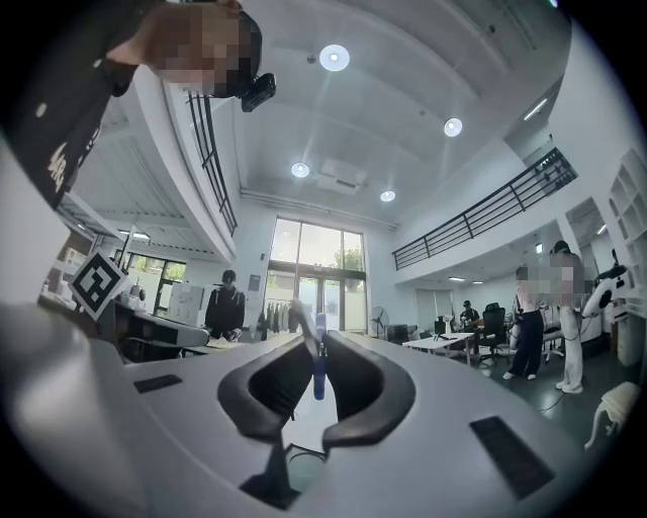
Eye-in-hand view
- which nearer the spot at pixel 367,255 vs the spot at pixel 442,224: the spot at pixel 442,224
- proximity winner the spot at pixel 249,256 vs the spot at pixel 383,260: the spot at pixel 249,256
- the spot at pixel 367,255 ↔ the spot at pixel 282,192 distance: 12.5ft
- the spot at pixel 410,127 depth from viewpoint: 10.1ft
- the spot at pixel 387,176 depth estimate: 15.1ft
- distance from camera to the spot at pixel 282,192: 17.1ft
